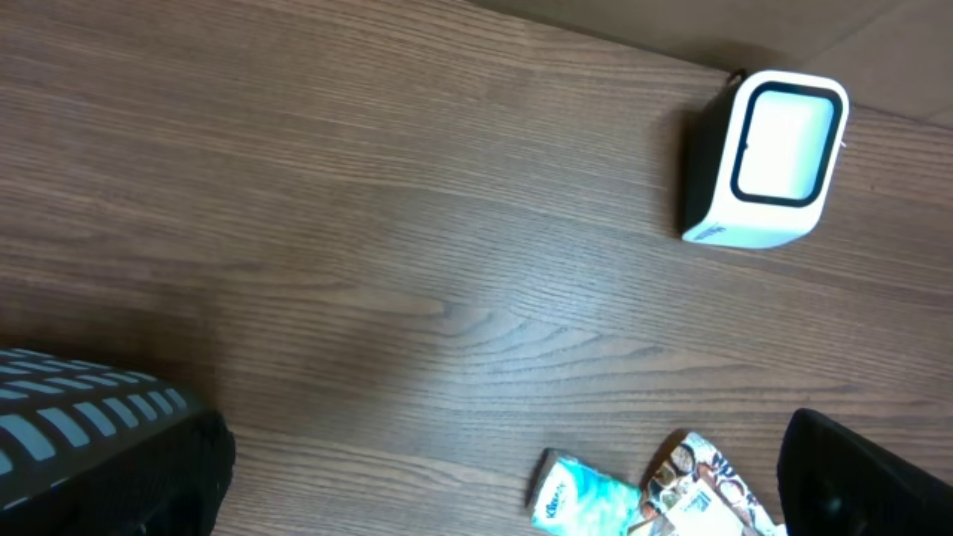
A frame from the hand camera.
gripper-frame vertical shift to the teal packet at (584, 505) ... down: 24.5 centimetres
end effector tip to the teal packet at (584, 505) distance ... 31.2 centimetres
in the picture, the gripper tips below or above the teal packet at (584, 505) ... above
